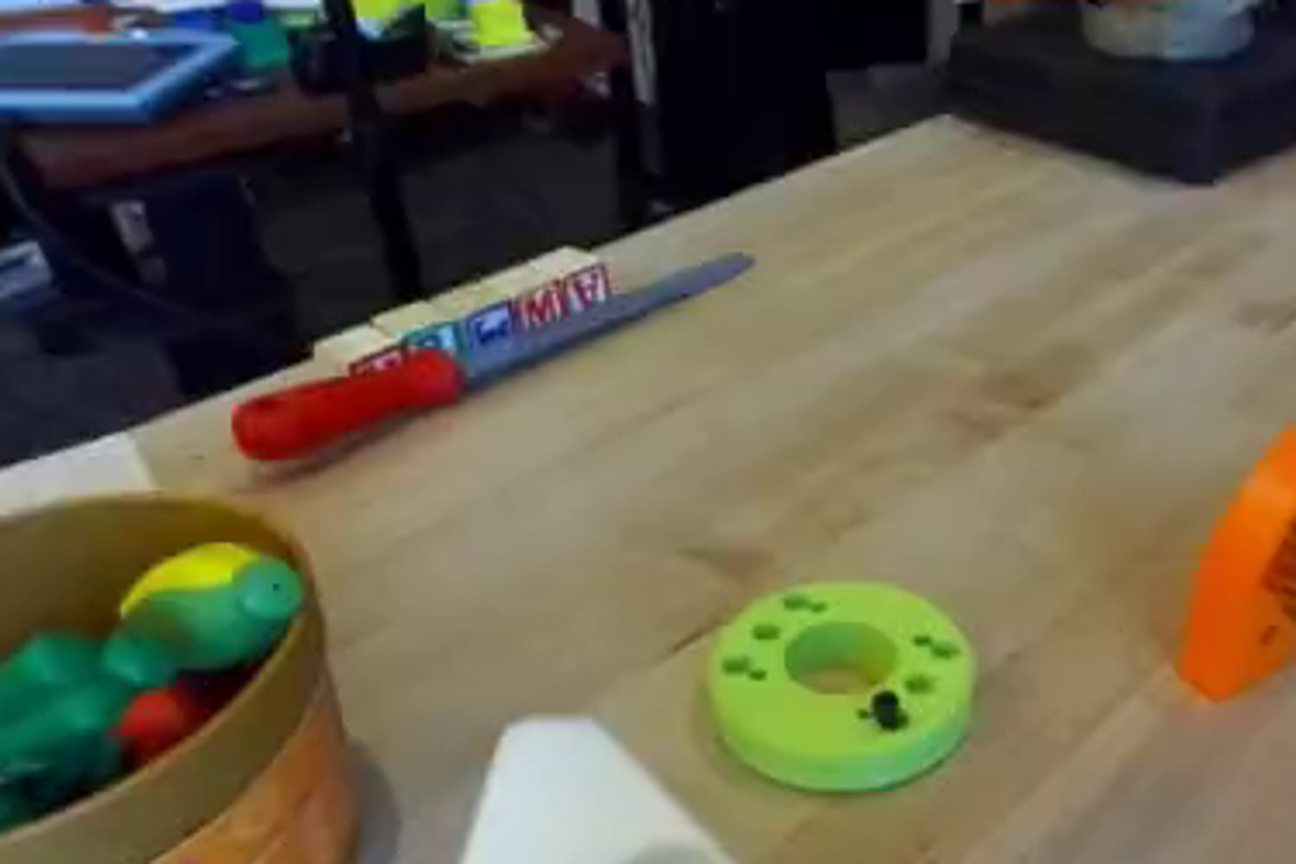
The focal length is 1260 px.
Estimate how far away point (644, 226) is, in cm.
284.4
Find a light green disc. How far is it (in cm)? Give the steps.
Pixel: (844, 665)
Opposite edges: (710, 687), (972, 687)
Span in pixels = 972 - 710 = 262 px
Real span ≈ 8.4 cm
Depth = focal length × real span / span in pixels = 1260 × 8.4 / 262 = 40.4 cm
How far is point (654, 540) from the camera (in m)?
0.507
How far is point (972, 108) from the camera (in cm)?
91.7
